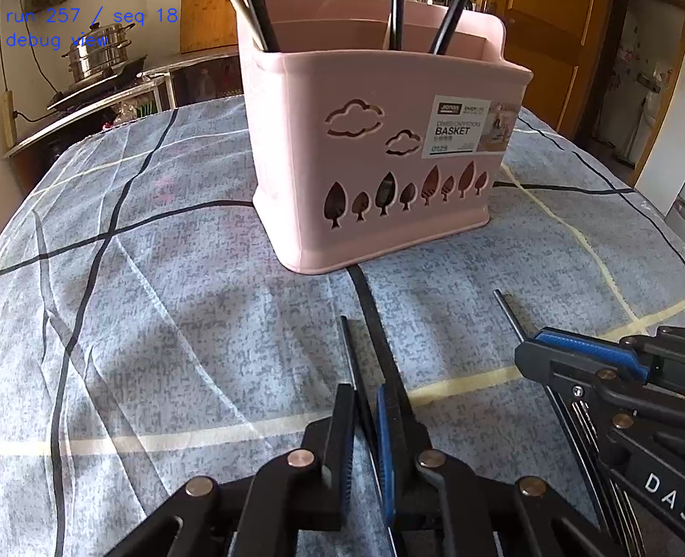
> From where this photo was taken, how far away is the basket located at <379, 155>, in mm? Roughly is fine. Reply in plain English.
The camera is 140 mm from the basket located at <379, 155>.
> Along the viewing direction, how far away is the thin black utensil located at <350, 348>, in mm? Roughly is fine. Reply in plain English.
The thin black utensil located at <350, 348> sits about 136 mm away.
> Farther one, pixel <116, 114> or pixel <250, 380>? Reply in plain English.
Pixel <116, 114> lies farther out.
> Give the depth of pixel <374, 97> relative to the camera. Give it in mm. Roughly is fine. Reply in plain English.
It's about 118 mm away.
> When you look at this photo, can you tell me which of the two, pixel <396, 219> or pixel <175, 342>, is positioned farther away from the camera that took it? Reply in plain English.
It would be pixel <396, 219>.
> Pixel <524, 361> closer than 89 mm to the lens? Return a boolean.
False
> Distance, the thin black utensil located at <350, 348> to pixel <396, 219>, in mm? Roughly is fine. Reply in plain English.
About 76 mm, straight-line.
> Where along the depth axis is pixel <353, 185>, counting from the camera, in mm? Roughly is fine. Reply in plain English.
148 mm or so.
